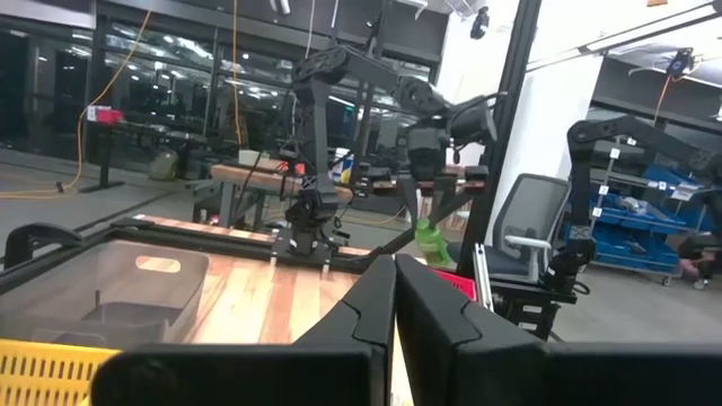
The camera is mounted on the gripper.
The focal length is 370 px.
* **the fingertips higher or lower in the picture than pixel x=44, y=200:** Lower.
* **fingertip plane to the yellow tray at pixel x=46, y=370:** 143 millimetres.
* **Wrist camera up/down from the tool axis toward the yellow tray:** Down.
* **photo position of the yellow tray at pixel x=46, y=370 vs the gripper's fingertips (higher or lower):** Lower.
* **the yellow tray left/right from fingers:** Left: 278 millimetres.
